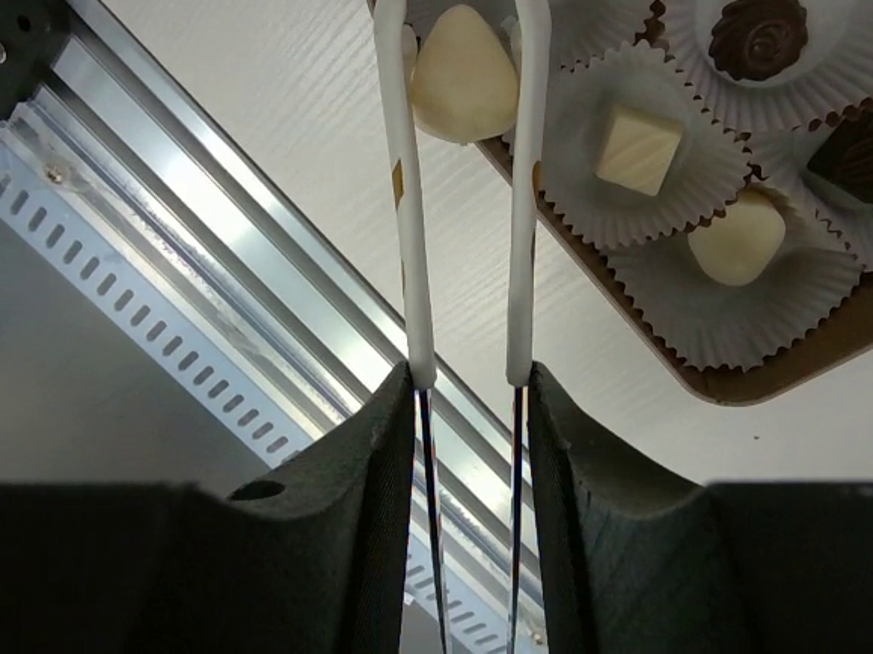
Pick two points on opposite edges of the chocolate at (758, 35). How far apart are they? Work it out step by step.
Physical span ≈ 2.7 cm
Opposite edges: (736, 0), (781, 70)
Span in the image = √((781 - 736)² + (70 - 0)²) = 83 px
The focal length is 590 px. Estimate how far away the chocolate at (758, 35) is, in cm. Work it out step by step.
Depth = focal length · physical span / span in the image = 590 · 2.7 / 83 = 19.2 cm
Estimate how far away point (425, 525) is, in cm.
32.4
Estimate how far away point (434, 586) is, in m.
0.342
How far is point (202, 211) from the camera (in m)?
0.270
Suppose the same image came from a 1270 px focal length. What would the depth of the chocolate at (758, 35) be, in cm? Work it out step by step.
Depth = focal length · physical span / span in the image = 1270 · 2.7 / 83 = 41.3 cm
